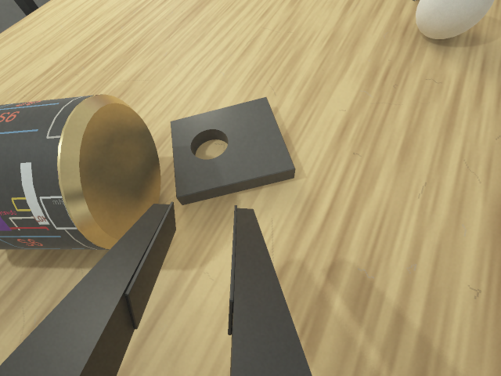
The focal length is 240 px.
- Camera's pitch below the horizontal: 61°
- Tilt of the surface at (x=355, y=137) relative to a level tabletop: 0°
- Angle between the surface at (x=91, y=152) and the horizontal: 90°
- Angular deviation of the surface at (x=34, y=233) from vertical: 18°
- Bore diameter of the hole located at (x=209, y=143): 2.5 centimeters
